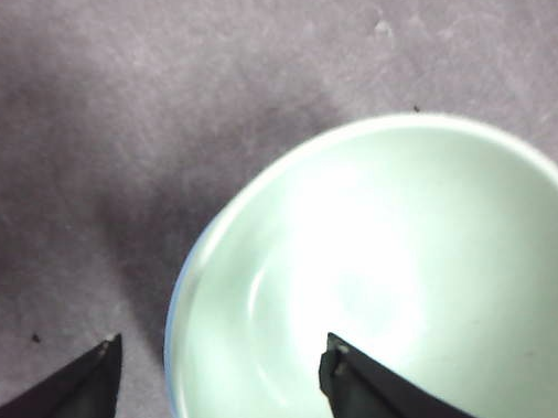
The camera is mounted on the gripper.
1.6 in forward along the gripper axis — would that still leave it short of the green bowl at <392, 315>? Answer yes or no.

yes

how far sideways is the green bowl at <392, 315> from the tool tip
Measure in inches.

right by 3.0

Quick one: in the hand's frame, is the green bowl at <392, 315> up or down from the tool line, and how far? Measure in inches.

down by 1.4

